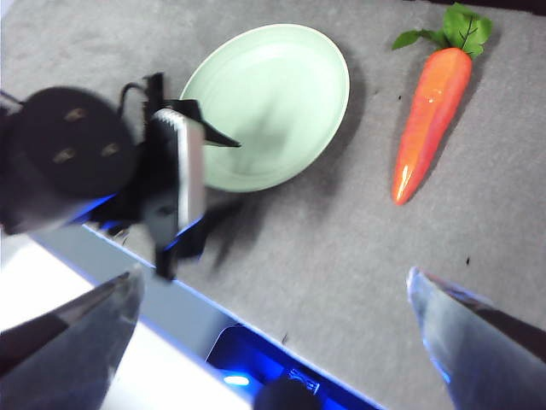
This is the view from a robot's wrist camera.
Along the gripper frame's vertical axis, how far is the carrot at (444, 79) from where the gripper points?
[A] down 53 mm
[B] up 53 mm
[B] up 53 mm
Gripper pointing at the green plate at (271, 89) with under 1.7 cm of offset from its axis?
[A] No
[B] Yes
[A] No
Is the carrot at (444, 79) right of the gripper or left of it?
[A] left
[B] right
[B] right
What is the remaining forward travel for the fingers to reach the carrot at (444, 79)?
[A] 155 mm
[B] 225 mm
[B] 225 mm
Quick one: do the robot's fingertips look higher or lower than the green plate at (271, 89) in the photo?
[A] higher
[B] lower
[B] lower
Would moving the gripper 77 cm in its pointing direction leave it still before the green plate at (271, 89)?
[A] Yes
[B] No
[B] No
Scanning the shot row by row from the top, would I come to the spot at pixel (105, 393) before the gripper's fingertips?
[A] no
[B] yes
[A] no
